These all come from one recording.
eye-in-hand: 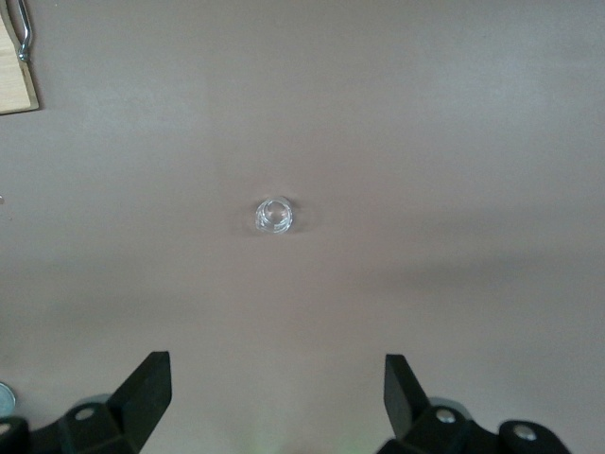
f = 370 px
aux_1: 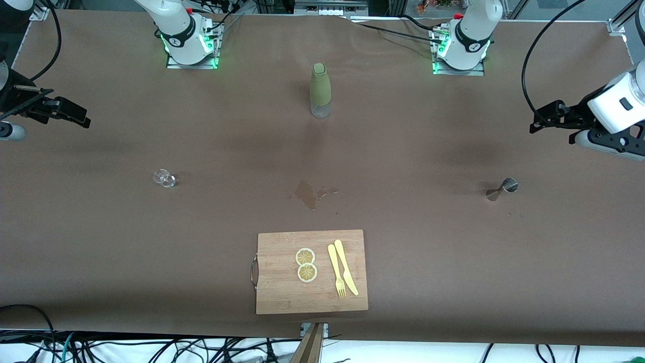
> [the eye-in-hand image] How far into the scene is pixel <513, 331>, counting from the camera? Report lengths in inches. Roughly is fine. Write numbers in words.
twenty-three inches
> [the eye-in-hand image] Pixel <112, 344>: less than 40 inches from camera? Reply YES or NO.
YES
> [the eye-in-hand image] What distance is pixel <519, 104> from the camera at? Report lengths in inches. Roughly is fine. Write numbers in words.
twenty inches
